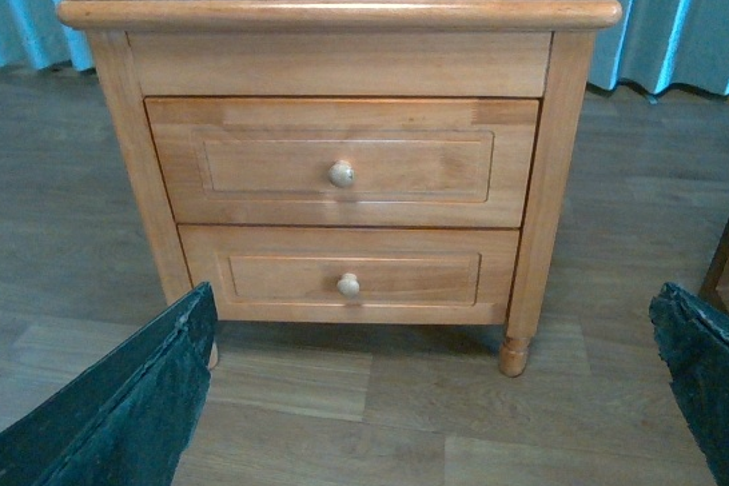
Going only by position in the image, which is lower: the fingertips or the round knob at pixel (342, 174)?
The fingertips.
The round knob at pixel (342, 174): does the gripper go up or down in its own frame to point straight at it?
Down.
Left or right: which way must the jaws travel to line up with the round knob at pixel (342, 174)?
Left.
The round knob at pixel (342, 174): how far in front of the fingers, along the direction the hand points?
37.5 centimeters.
